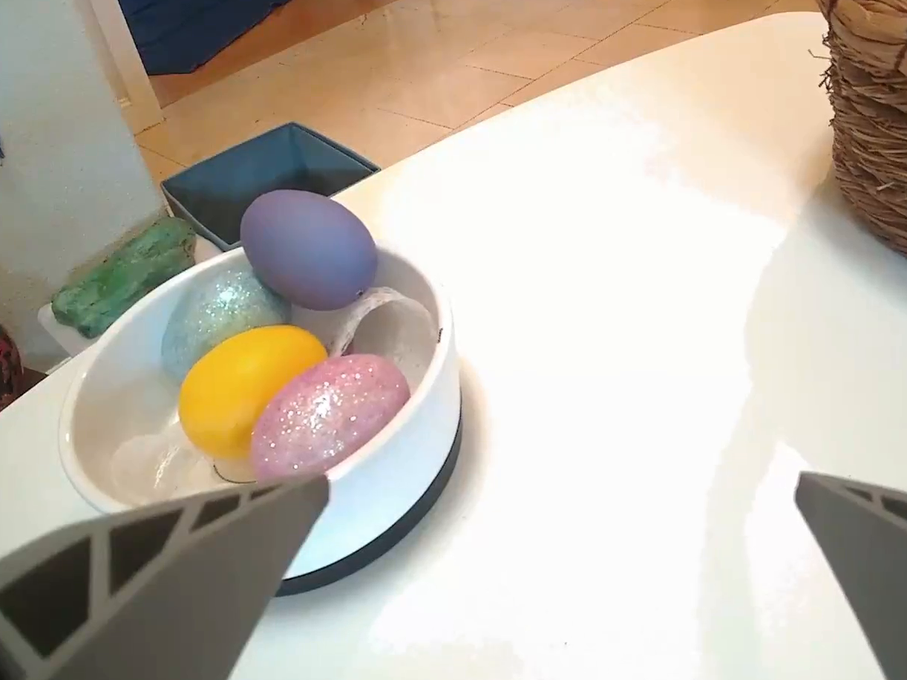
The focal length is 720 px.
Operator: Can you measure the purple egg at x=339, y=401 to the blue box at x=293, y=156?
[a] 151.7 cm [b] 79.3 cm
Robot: a
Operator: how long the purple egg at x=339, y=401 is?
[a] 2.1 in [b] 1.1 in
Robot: a
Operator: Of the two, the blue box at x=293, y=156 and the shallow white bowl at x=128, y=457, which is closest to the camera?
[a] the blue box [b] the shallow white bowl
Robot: b
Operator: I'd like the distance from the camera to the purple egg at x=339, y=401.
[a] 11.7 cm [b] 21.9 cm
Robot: b
